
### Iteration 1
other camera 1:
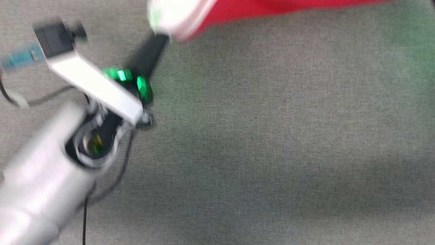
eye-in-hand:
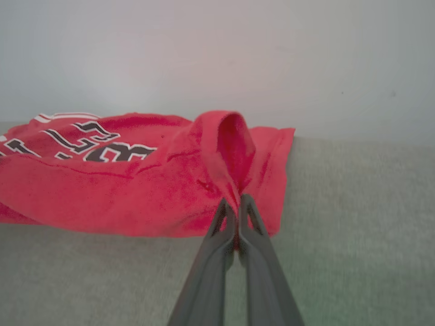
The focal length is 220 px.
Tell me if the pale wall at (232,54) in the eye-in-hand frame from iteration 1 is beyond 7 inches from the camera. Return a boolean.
True
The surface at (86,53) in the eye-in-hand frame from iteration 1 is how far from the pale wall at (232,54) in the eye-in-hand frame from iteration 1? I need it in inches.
10 inches

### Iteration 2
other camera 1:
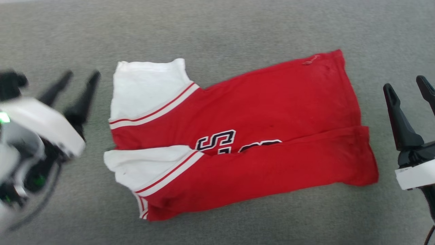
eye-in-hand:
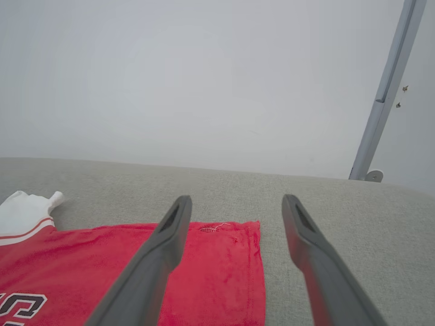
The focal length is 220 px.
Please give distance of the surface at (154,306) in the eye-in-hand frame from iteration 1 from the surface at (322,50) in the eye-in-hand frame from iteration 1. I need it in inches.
13 inches
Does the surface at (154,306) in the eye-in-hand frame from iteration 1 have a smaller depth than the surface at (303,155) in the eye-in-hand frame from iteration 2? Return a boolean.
True
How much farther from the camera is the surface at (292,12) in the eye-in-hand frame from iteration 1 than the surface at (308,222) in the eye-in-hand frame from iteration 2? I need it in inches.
7 inches
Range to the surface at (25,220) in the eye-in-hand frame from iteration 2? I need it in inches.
13 inches
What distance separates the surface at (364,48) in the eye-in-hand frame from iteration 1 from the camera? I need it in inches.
10 inches
